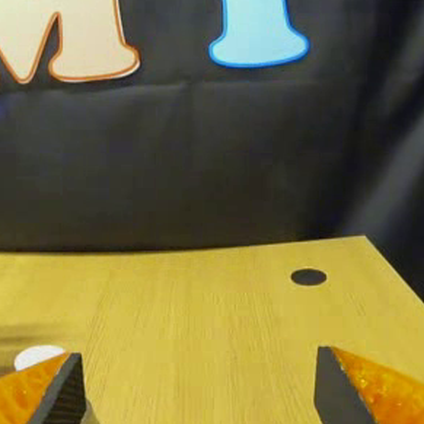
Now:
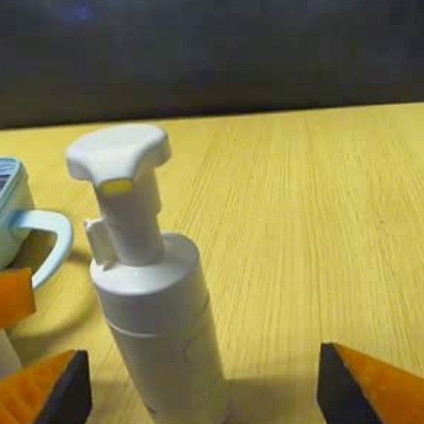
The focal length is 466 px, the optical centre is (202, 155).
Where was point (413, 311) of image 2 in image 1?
out of view
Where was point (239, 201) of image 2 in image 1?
[128, 342]
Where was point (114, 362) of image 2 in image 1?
out of view
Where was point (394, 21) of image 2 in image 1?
[265, 174]
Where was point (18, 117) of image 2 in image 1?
out of view
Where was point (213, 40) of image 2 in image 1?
[109, 189]
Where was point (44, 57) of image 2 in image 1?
out of view
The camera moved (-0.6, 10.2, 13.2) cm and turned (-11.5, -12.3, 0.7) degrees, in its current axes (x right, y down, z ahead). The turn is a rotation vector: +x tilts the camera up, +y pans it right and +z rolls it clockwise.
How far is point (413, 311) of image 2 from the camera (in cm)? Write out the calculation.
Match in image 1: out of view, so can't triangulate
Depth ≈ 27.5 cm
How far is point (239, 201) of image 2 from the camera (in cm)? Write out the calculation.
Match in image 1: (128, 342)
Lens distortion: too large to triangulate
Depth ≈ 46.0 cm
